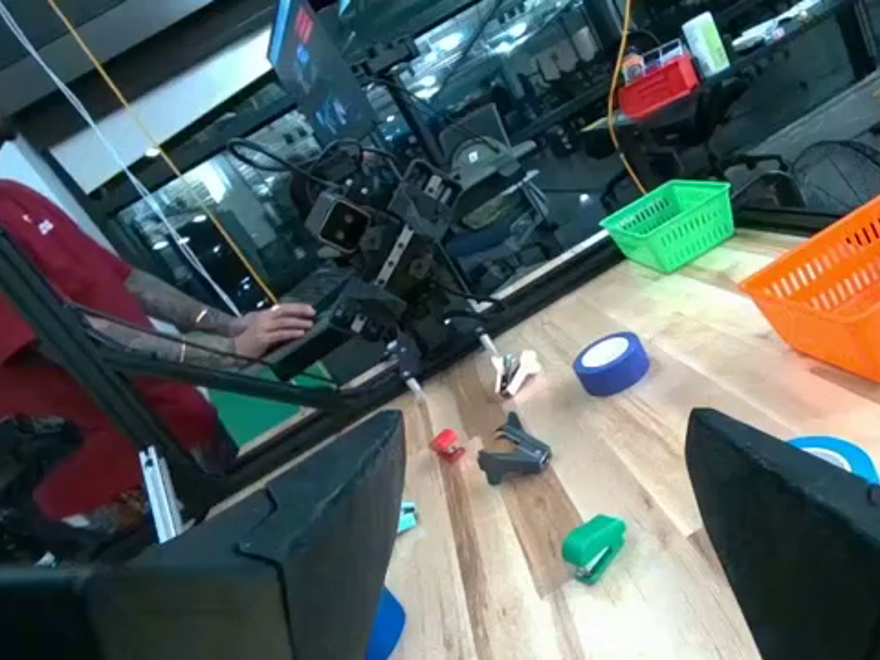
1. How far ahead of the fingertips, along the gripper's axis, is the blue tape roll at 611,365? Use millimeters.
354 millimeters.
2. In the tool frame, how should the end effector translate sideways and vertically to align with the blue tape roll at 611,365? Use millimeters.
Right: 81 millimeters and down: 143 millimeters.
